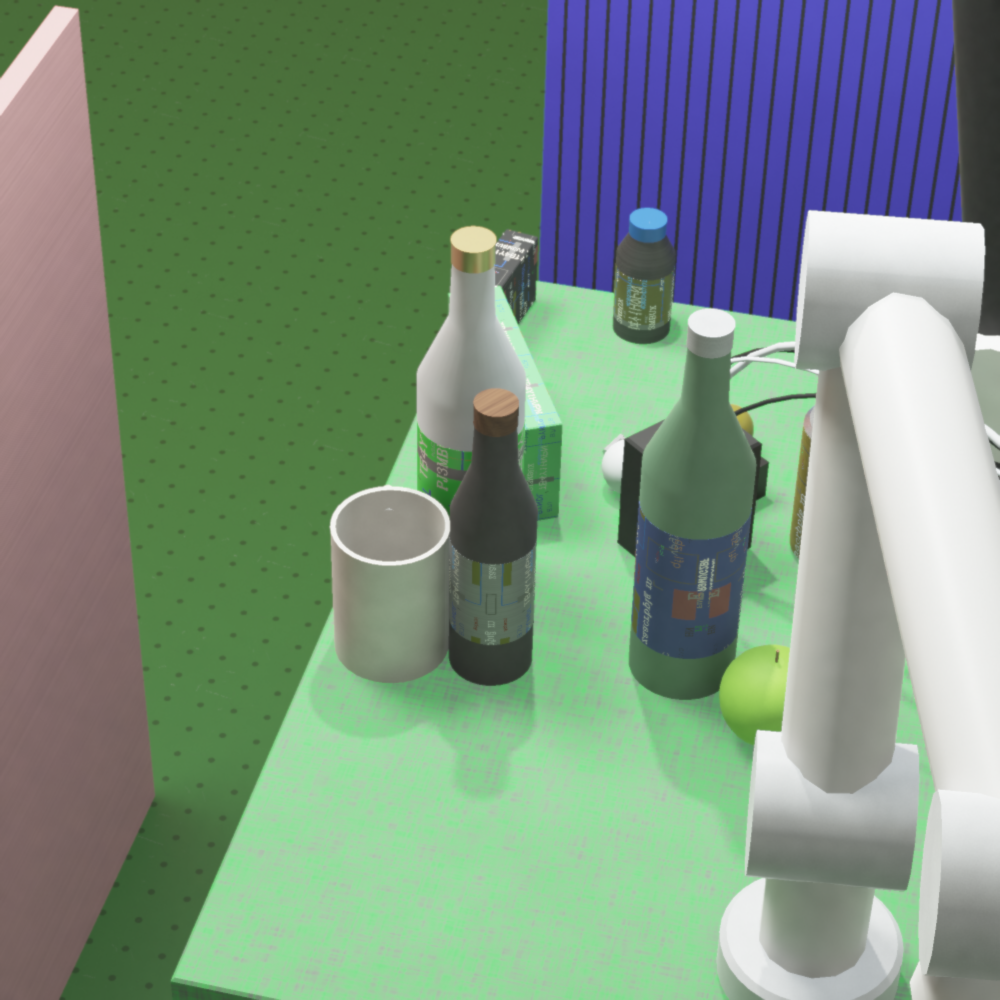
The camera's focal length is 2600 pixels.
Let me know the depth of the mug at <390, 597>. 1.78 meters.
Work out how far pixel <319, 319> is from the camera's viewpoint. 3.42 meters.
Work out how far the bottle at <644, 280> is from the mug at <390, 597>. 0.44 meters.
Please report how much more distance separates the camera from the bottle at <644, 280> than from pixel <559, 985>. 0.47 meters.
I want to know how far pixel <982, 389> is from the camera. 1.90 meters.
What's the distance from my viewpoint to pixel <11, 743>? 2.30 meters.
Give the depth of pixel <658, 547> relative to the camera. 1.75 meters.
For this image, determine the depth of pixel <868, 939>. 1.62 meters.
